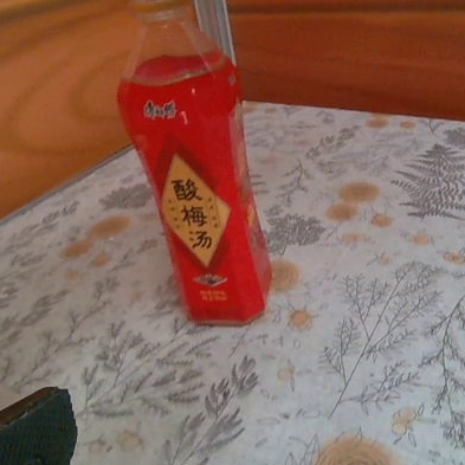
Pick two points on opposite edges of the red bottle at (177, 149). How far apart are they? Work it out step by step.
Physical size ≈ 5.8 cm
Edges: (141, 156), (243, 139)
Size in the image = √((243 - 141)² + (156 - 139)²) = 103 px
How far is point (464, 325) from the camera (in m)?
0.307
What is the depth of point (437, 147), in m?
0.523
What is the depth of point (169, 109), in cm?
23.5
